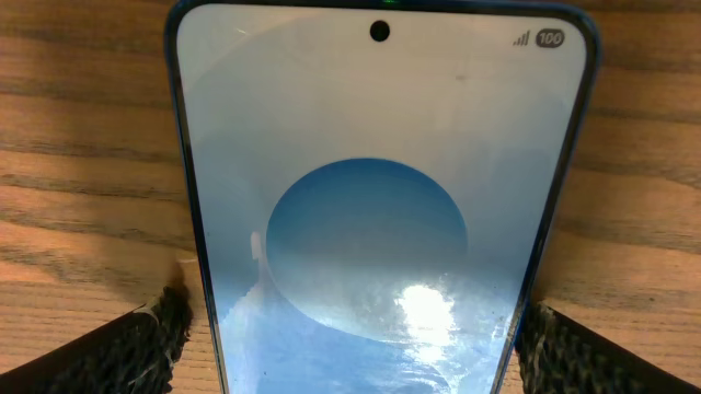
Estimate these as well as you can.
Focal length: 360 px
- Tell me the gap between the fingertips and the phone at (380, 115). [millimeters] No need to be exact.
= 57
